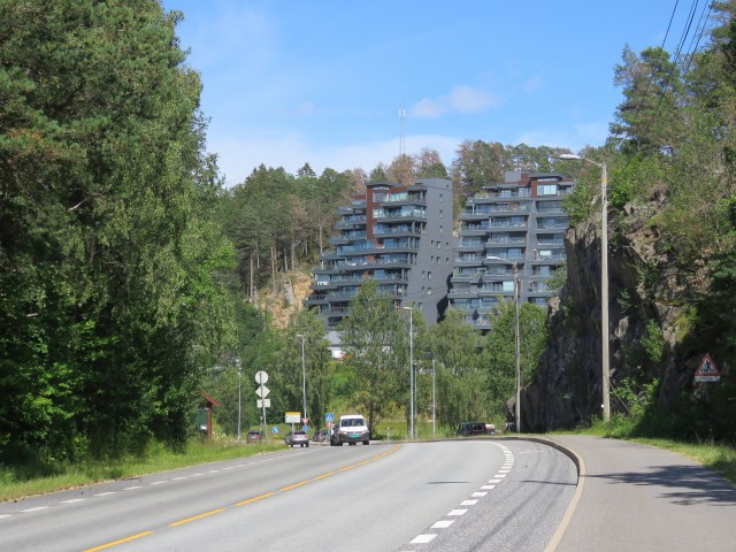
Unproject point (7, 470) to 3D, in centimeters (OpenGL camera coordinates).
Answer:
(-791, -428, -2412)

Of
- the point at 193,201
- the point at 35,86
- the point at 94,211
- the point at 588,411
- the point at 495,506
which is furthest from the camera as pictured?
the point at 588,411

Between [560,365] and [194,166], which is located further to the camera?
[560,365]

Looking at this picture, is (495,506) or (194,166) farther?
(194,166)

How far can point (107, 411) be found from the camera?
34312mm

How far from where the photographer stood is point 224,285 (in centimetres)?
4428

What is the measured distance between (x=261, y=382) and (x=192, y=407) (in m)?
6.50

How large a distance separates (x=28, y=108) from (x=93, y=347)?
12.0m

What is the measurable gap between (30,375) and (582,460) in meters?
13.2

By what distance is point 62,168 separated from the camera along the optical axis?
2247 centimetres

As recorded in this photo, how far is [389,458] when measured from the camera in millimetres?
34625

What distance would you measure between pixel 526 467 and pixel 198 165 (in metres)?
20.0

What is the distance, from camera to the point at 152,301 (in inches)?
1228

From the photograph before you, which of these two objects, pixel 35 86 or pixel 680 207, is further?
pixel 680 207

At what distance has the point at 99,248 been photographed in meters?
30.4

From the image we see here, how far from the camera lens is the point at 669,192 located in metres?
48.3

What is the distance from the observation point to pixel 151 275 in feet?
99.9

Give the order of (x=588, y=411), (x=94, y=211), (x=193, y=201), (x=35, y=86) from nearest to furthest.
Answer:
1. (x=35, y=86)
2. (x=94, y=211)
3. (x=193, y=201)
4. (x=588, y=411)

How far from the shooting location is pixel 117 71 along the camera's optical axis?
23.7m

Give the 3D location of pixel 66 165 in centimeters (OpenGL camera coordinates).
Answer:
(-609, 224, -2219)

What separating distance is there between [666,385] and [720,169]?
27.5ft

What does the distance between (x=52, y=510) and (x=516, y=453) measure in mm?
18341

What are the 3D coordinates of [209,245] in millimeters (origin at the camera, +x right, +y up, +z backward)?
(-5737, 1106, -39906)
